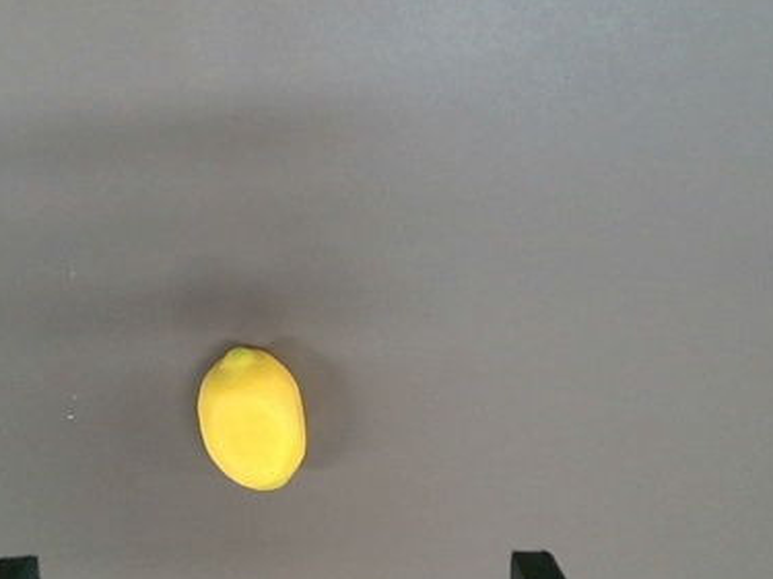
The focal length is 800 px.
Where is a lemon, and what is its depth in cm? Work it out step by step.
Position in the image: (252, 413)
Opposite edges: (252, 349), (252, 489)
Size in pixels = 489 - 349 = 140 px
Actual size: about 8.3 cm
Distance = focal length * actual size / size in pixels = 800 * 8.3 / 140 = 47.4 cm
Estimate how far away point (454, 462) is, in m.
0.518
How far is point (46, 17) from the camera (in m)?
0.454
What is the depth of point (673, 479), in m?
0.514
